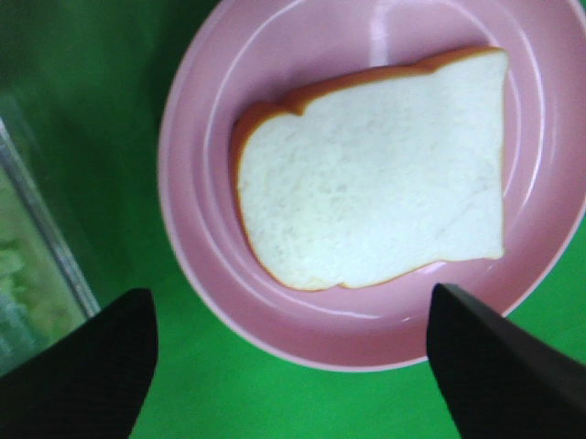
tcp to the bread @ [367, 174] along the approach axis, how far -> 8.9 cm
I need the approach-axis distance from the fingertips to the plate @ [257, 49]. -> 9.0 cm
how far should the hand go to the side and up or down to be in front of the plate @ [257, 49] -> 1.2 cm left and 6.4 cm up
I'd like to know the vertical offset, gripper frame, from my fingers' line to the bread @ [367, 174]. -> 1.2 cm up
